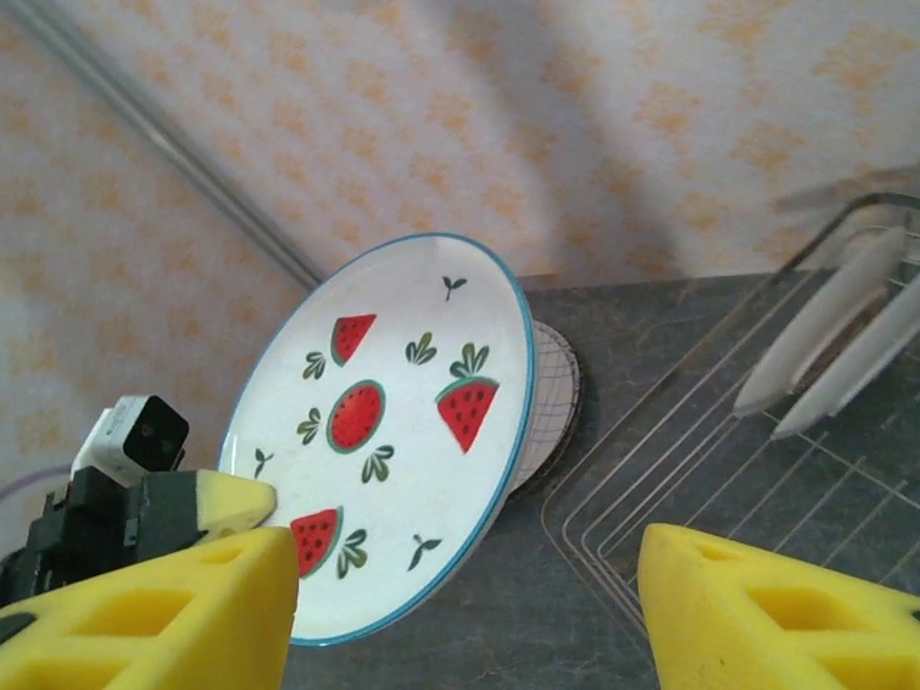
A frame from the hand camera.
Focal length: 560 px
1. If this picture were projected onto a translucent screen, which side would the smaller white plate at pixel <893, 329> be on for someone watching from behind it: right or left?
left
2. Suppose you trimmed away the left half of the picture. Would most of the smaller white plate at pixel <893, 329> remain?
yes
